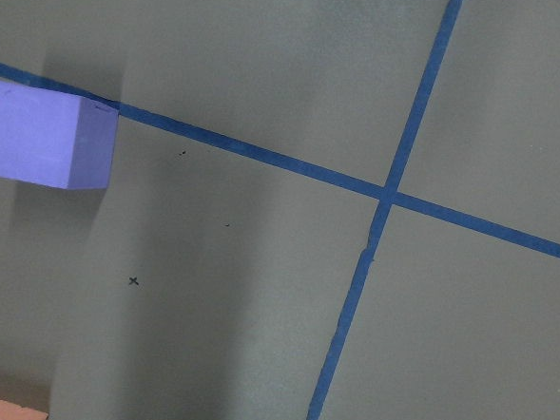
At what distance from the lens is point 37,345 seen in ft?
1.147

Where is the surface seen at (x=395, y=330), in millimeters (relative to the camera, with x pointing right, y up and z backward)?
(89, -93, -340)

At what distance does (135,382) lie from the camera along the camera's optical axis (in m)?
0.349

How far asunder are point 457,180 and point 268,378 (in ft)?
0.695

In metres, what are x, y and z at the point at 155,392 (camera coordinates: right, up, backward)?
(-0.098, -0.144, -0.350)

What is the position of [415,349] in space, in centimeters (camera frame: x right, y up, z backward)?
(10.6, -10.8, -34.1)

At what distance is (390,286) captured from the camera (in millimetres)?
338

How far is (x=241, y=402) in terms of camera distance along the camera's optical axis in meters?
0.348

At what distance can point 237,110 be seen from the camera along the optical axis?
331 millimetres

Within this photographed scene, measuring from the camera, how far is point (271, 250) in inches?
13.33

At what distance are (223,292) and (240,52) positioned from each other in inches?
7.18

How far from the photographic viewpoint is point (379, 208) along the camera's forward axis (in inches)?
13.13

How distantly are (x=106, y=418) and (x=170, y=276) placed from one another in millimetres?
125

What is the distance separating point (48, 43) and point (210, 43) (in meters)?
0.122

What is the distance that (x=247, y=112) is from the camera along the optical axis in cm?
33.1

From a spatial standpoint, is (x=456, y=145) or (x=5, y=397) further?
(x=5, y=397)

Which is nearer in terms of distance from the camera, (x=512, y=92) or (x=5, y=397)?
(x=512, y=92)

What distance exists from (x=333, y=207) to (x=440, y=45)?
0.145 m

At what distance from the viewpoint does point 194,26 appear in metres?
0.328

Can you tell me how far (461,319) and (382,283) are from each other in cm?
6.8
